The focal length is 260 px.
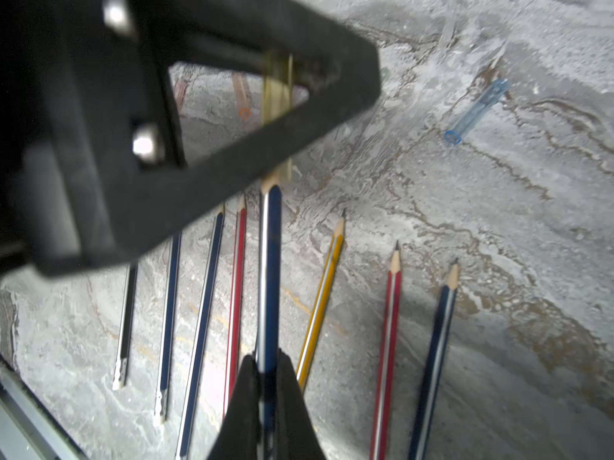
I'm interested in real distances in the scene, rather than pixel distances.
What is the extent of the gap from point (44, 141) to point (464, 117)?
22.1 centimetres

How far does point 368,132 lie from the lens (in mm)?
202

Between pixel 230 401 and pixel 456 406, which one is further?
pixel 456 406

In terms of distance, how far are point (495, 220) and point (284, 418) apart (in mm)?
163

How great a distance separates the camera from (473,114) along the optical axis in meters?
0.19

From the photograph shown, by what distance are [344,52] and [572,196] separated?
0.556 feet

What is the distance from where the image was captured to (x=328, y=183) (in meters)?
0.20

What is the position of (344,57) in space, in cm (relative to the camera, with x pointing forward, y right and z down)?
(7.0, 0.9, -4.3)

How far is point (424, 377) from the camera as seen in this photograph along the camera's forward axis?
0.501 ft

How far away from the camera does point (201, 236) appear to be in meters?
0.20

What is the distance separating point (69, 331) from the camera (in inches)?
7.96

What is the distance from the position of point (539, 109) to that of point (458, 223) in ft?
0.29

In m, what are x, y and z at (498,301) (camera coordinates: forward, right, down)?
(0.157, 0.103, 0.036)

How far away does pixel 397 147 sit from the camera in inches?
7.63

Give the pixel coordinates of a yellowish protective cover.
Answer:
[276,90]

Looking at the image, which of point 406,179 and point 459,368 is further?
point 406,179

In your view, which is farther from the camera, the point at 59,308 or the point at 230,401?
the point at 59,308

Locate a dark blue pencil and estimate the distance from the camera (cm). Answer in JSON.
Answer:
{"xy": [269, 275], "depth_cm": 7.9}

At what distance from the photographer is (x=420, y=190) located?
182 millimetres
